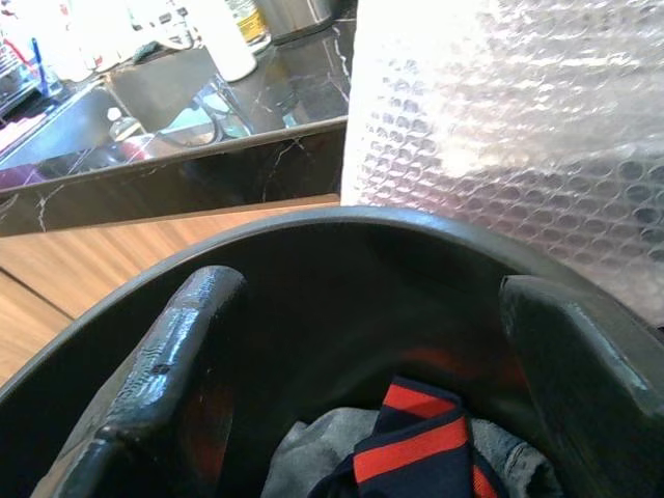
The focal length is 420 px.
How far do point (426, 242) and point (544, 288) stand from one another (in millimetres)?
74

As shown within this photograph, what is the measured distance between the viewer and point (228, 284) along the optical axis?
90 mm

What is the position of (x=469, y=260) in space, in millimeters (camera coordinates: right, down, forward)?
(46, 5, 147)

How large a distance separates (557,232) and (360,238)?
0.082 m

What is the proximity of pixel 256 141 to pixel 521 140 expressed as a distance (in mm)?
329

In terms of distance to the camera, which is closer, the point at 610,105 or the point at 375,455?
the point at 610,105

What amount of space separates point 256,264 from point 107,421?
154mm

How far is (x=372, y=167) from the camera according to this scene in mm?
214

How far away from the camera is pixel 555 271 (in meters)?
0.126

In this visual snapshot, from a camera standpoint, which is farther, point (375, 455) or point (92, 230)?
point (92, 230)

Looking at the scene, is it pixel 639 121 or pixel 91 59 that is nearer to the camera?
pixel 639 121

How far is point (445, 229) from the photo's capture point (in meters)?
0.147

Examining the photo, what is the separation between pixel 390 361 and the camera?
23.4 centimetres

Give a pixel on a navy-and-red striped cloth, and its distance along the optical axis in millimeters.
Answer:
(415,446), 199 millimeters

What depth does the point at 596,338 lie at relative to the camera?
0.068m

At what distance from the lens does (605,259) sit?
16.9 cm

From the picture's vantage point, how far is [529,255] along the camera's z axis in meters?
0.133

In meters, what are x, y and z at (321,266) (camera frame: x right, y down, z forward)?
(-0.007, 0.009, 0.203)
